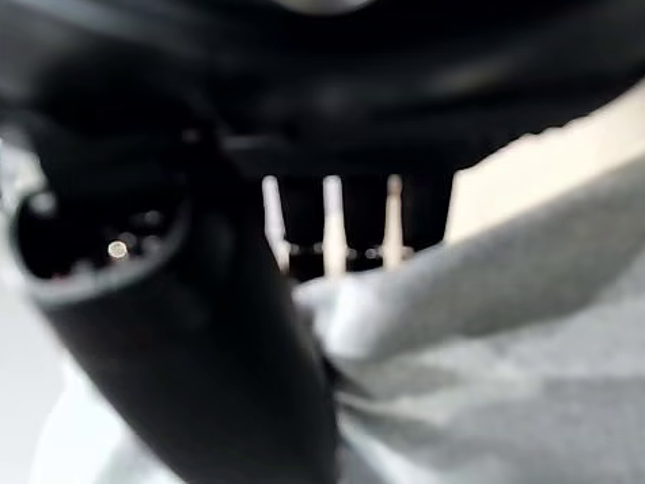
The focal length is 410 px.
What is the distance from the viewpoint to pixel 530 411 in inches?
4.34

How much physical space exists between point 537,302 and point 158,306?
0.106 m

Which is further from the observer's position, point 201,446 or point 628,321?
point 628,321

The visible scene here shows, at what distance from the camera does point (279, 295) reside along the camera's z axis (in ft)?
0.261

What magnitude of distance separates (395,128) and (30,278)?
0.058 m

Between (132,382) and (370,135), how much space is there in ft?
0.184

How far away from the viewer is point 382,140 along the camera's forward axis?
6.5 centimetres

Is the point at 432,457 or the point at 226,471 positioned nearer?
the point at 226,471

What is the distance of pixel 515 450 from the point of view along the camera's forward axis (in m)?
0.109

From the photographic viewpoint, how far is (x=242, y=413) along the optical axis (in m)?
0.081

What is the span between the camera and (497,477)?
4.30 inches

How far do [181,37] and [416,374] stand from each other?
0.346 feet

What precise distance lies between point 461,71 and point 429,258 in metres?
0.074

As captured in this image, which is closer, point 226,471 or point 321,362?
point 226,471

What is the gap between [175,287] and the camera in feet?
0.205

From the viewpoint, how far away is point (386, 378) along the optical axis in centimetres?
12.2

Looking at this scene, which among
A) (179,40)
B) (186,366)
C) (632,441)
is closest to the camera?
(179,40)

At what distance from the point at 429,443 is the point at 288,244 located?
0.086 m

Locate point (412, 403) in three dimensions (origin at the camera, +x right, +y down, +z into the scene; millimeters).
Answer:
(27, 49, 121)

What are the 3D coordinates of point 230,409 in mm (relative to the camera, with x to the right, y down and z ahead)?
(-18, 32, 79)

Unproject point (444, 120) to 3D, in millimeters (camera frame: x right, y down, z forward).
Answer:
(19, -18, 61)

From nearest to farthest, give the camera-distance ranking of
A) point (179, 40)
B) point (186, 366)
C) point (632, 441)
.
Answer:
point (179, 40) < point (186, 366) < point (632, 441)

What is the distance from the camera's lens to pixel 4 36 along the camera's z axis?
5.0 cm
